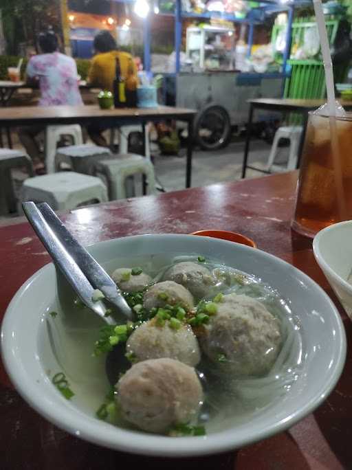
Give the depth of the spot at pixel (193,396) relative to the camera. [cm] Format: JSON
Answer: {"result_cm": 24.7}
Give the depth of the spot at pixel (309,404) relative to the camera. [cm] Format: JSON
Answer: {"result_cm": 22.6}
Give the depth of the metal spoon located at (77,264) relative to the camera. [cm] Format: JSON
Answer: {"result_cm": 30.8}
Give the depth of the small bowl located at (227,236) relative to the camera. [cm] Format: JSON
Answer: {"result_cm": 40.8}
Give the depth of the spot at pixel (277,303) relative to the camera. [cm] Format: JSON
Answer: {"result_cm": 30.8}
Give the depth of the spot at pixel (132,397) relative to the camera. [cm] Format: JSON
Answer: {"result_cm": 24.1}
